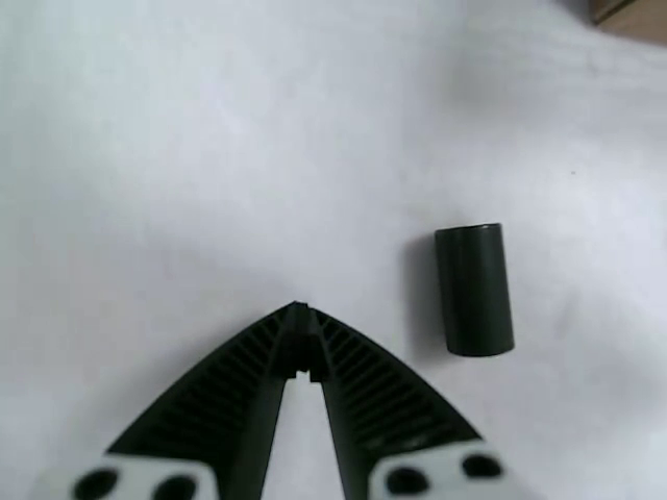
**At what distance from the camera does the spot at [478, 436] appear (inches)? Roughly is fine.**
In camera coordinates, the spot at [478, 436] has a depth of 3in.

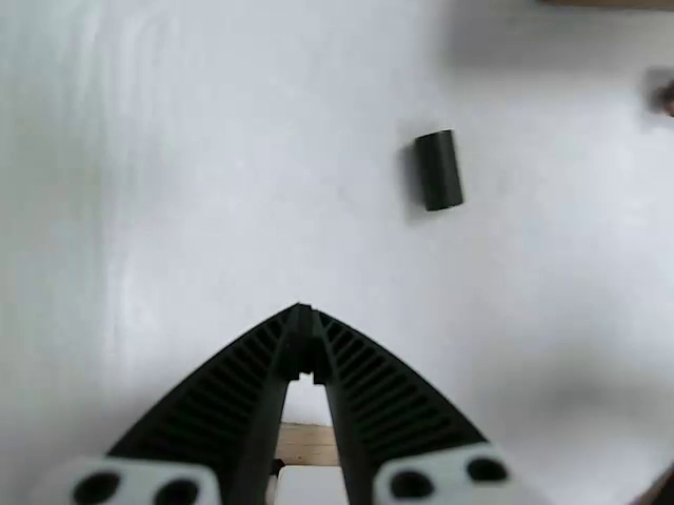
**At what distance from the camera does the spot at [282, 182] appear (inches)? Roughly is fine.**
In camera coordinates, the spot at [282, 182] has a depth of 9in.

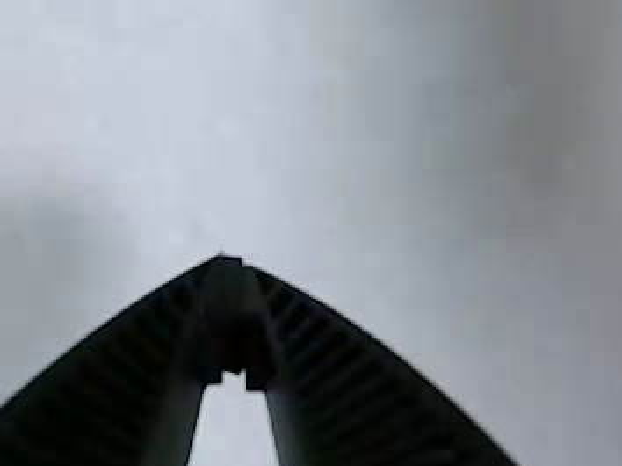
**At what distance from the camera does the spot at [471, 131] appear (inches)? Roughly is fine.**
In camera coordinates, the spot at [471, 131] has a depth of 7in.

